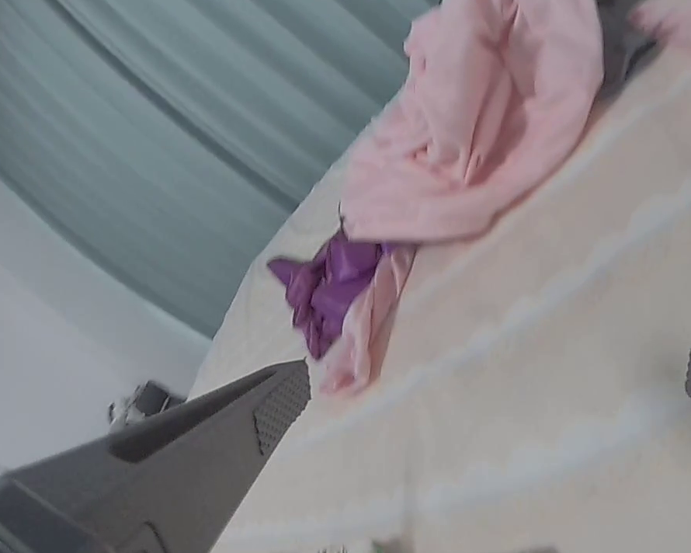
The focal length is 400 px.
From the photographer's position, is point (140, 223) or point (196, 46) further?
point (140, 223)

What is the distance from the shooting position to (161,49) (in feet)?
4.936

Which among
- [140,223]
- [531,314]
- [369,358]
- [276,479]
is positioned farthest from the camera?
[140,223]

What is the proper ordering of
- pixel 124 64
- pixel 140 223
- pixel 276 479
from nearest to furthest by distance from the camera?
1. pixel 276 479
2. pixel 124 64
3. pixel 140 223

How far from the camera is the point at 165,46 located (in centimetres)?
149.4

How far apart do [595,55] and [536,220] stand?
0.113m

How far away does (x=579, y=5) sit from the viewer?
18.8cm

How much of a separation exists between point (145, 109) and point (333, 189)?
4.135ft

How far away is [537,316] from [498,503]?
90mm

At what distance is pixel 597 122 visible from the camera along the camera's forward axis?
20.5 cm

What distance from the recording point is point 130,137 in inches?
72.99

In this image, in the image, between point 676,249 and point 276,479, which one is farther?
point 276,479

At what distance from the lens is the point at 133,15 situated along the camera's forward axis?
1431 millimetres

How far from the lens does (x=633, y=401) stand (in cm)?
12.3

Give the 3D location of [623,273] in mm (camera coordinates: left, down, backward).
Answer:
(-118, 5, -149)

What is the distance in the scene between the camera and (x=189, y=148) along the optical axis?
1802mm

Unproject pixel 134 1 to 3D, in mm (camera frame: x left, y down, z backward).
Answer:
(943, -1007, -1391)

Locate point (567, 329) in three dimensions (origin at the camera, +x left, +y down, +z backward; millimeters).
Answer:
(-98, 29, -168)

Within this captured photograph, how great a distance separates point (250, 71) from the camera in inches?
58.09

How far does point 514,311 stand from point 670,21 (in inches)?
8.45

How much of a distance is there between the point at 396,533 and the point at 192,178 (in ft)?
6.378

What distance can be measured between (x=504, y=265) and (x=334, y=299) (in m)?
0.180
